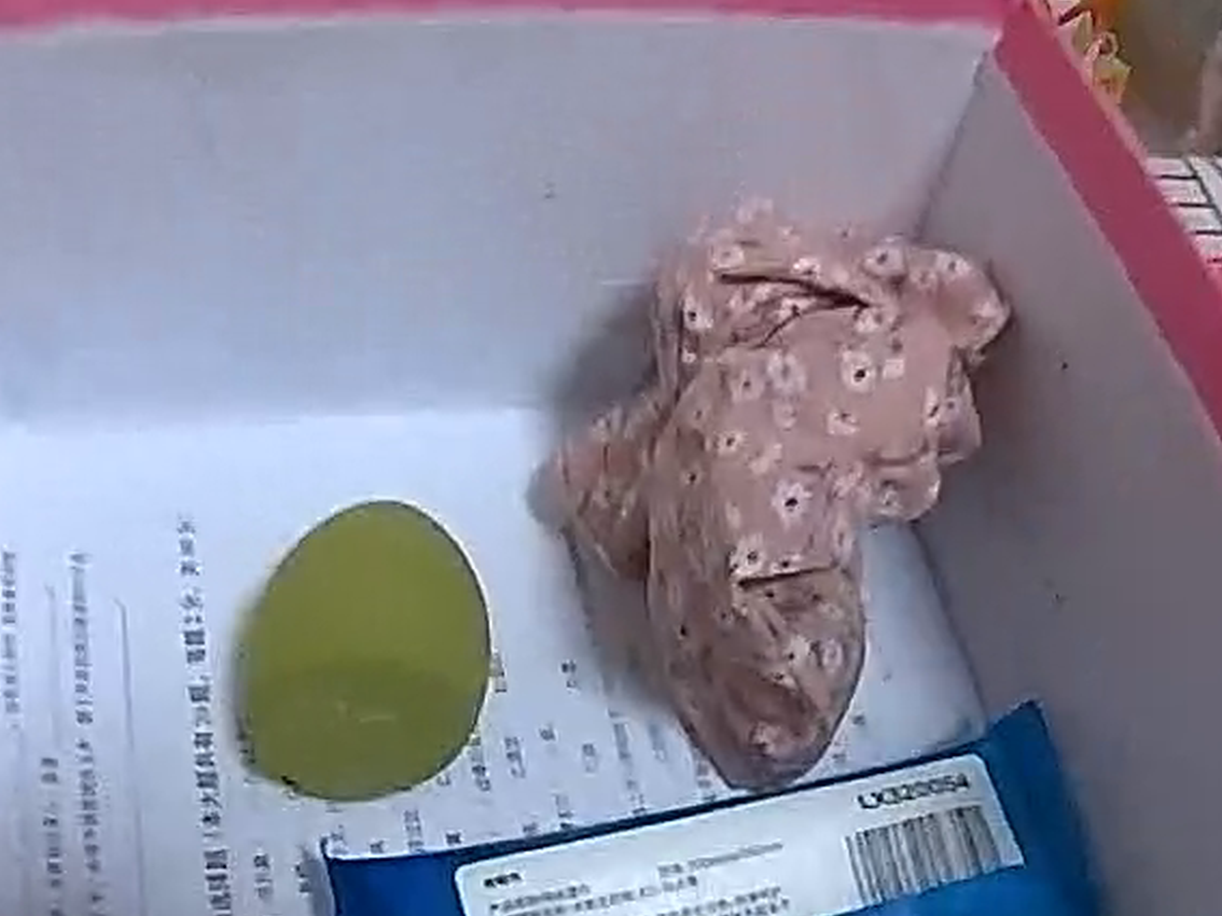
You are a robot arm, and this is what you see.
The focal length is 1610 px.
Swinging the camera left or right would put the green egg-shaped sponge closer to the centre of view. Which is it? Format: JSON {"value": "left"}
If something struck the green egg-shaped sponge on its left as seen in the photo, would the green egg-shaped sponge move toward the edge or the middle of the frame? Format: JSON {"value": "the middle"}
